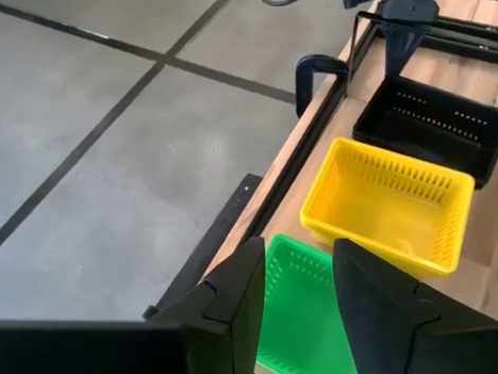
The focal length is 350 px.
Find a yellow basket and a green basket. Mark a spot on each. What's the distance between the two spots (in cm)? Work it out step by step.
Yellow basket: at (388, 200), depth: about 42.2 cm
Green basket: at (303, 352), depth: about 35.0 cm
Offset in the image plane: about 18.8 cm
Depth offset = 42.2 - 35.0 = 7.2 cm
Total distance = sqrt(offset in the image plane^2 + depth offset^2) = sqrt(18.8^2 + 7.2^2) = 20.1 cm
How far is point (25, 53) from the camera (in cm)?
221.9
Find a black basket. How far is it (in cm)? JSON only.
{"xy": [418, 122], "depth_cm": 48.8}
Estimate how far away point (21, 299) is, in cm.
134.9
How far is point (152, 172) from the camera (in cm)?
162.6
